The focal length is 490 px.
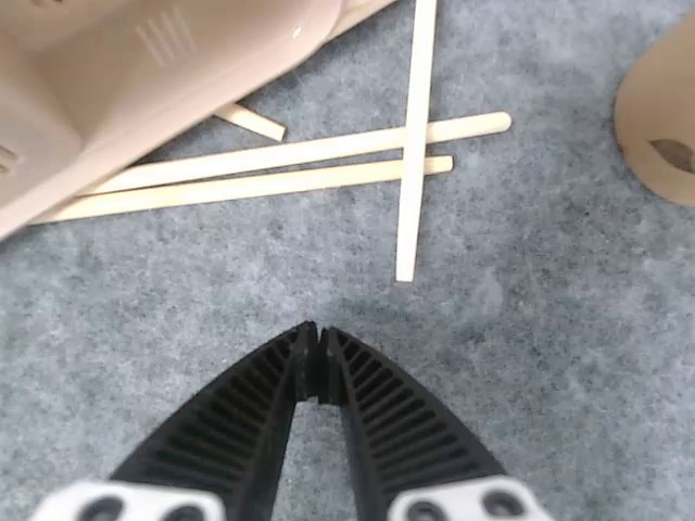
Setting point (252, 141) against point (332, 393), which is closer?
point (332, 393)

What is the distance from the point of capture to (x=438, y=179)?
143mm

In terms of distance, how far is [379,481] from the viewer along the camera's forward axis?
8.0cm

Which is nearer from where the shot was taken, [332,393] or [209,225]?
[332,393]

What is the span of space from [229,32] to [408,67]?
0.051 meters

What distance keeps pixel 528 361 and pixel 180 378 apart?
97mm

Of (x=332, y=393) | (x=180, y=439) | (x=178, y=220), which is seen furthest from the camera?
(x=178, y=220)

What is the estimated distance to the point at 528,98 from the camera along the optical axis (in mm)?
147

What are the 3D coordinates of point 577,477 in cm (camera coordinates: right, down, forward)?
(6.2, 6.1, 13.8)

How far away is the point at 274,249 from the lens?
5.43 inches

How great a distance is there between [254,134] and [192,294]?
0.049 m

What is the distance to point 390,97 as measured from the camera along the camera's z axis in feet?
0.473

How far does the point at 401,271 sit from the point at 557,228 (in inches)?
1.94

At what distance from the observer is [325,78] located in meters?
0.143

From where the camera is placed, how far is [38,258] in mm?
133

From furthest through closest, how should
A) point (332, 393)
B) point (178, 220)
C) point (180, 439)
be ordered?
1. point (178, 220)
2. point (332, 393)
3. point (180, 439)

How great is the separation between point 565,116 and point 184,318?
125 millimetres

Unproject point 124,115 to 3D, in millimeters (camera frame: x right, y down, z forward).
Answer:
(-61, -38, 128)

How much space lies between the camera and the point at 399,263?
0.135m

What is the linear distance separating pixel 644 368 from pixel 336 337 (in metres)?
0.092

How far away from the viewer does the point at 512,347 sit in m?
0.140

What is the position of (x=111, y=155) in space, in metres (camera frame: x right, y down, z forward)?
(-0.063, -0.027, 0.126)

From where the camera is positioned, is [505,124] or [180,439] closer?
[180,439]
